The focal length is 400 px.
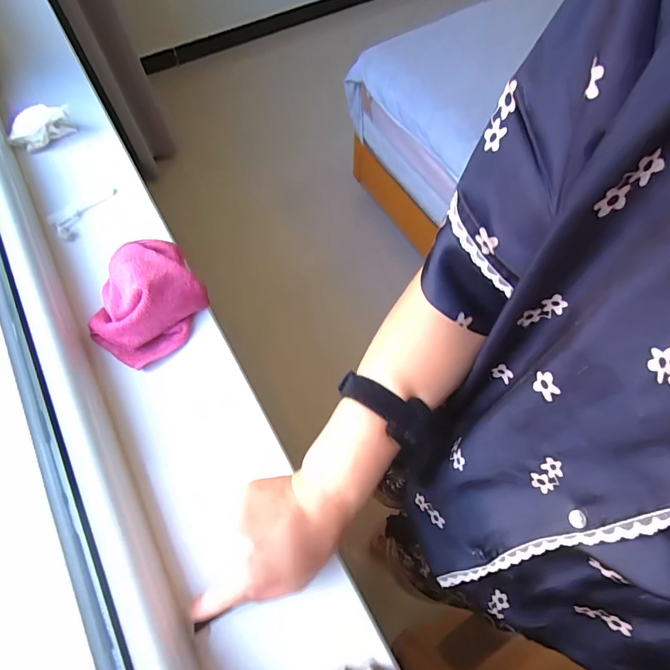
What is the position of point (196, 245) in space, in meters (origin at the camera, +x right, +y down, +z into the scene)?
(-0.712, -0.456, 2.092)

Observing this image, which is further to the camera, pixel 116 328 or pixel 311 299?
pixel 311 299

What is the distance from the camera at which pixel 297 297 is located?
2508 millimetres

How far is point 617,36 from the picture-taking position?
171mm

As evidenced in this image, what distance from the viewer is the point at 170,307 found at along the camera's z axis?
1.300ft

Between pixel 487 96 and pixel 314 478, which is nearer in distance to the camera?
pixel 314 478

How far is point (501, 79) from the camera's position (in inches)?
53.03

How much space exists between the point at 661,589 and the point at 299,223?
209.6 centimetres

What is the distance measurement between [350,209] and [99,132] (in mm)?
1658

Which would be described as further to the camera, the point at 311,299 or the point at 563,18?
the point at 311,299

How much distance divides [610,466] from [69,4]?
214.6cm

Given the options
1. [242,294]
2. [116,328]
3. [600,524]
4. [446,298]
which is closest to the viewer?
[600,524]

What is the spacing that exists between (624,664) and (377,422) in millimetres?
254

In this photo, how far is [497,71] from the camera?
4.462 ft

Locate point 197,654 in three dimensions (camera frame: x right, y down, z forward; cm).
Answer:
(-10.4, 24.2, 29.3)

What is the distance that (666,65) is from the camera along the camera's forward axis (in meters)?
0.16

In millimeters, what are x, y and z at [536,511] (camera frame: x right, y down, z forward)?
(138, 122, 272)

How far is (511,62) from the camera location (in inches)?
53.94

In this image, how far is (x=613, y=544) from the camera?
0.736 feet

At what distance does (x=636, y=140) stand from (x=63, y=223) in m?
0.54

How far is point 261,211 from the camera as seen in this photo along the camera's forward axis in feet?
6.74

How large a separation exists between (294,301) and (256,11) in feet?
4.93

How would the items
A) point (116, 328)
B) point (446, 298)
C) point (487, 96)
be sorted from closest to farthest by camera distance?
point (446, 298) < point (116, 328) < point (487, 96)
